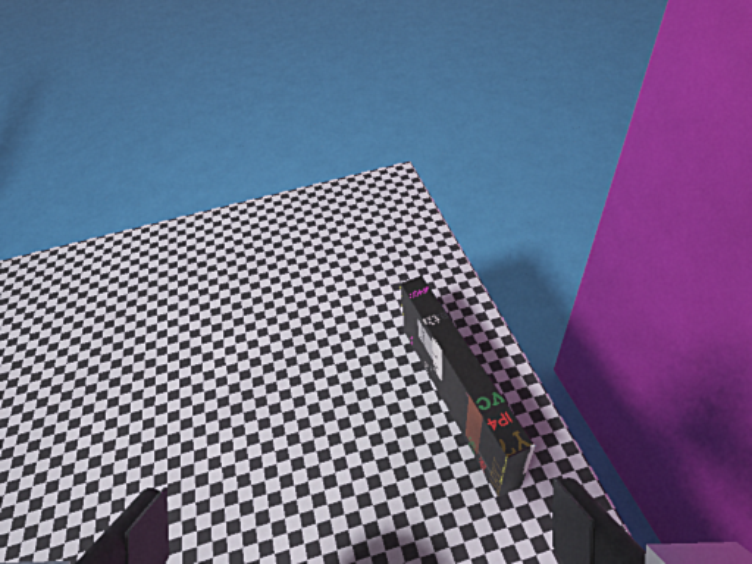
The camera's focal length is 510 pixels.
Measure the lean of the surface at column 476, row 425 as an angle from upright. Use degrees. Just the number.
0
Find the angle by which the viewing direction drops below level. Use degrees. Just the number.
47
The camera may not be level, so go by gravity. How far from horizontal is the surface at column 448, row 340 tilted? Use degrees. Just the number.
1
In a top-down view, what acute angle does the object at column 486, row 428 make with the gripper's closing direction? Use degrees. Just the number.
69
